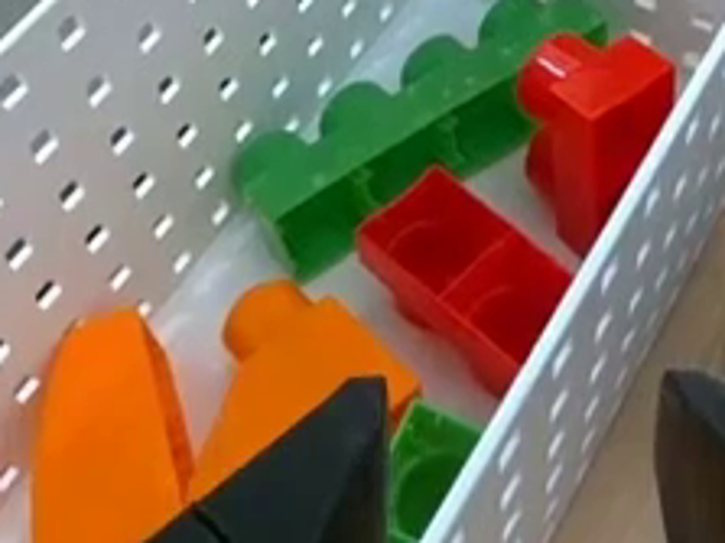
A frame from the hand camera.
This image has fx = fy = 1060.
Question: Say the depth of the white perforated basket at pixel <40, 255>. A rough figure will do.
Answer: Roughly 27 centimeters.

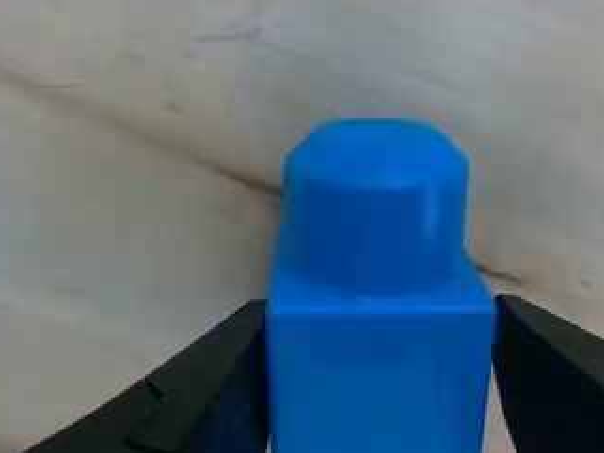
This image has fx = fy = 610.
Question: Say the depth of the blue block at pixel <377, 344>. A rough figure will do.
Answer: Roughly 9 centimeters.

